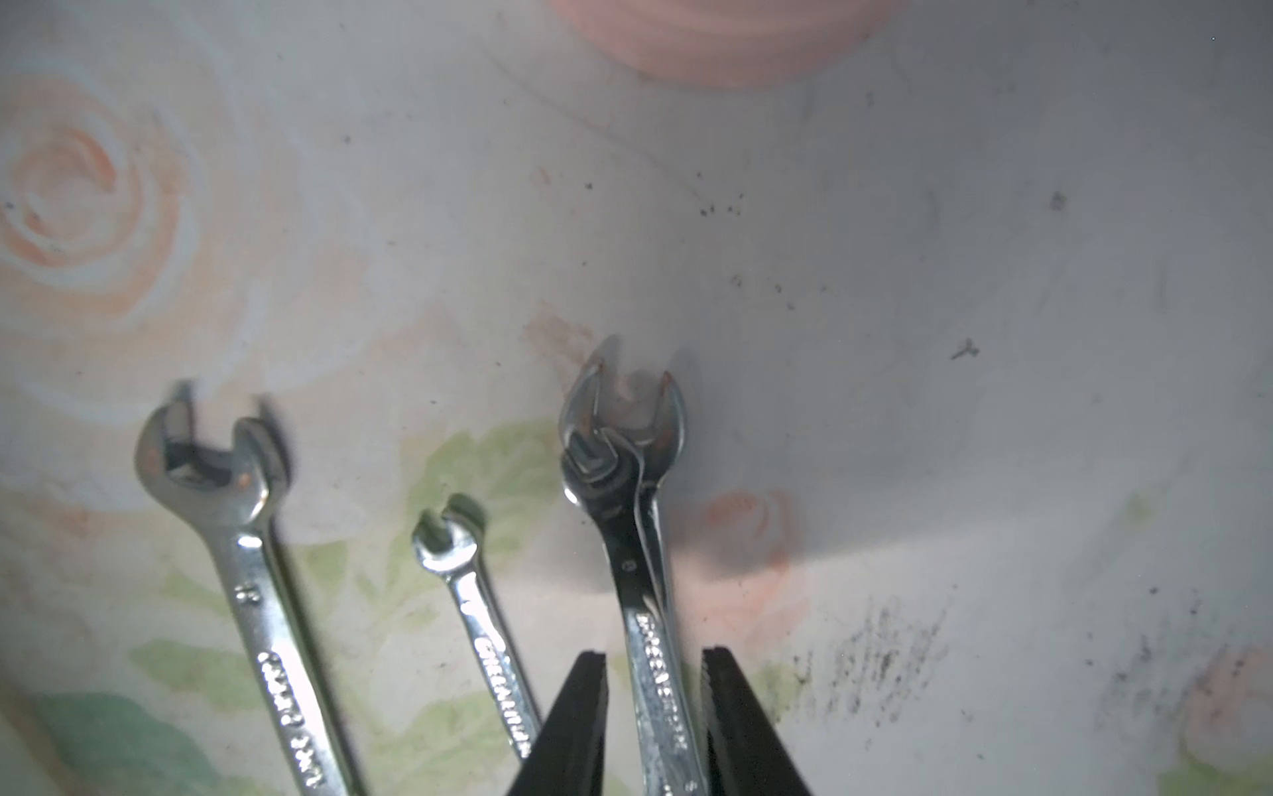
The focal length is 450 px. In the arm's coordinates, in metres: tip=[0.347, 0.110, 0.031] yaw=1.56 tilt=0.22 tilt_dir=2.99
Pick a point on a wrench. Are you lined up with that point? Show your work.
Wrench: at (622, 538)
Where the gripper would land: (641, 619)
Gap right in the picture ≈ -0.004 m
Gap up in the picture ≈ 0.020 m
Picture right, in the arm's axes = (cos(yaw), sin(yaw)) = (cos(1.56), sin(1.56)) = (0.011, 1.000)
Picture up, in the arm's axes = (-sin(yaw), cos(yaw)) = (-1.000, 0.011)
Move = gap right × picture right + gap up × picture up = -0.004 × (0.011, 1.000) + 0.020 × (-1.000, 0.011) = (-0.020, -0.004) m
New position = tip + move = (0.347, 0.110) + (-0.020, -0.004) = (0.327, 0.106) m
Length of the move = √((-0.020)² + (-0.004)²) = 0.02040 m
Lined up (within 0.02 m)? 0.02040 ≥ 0.02, so no
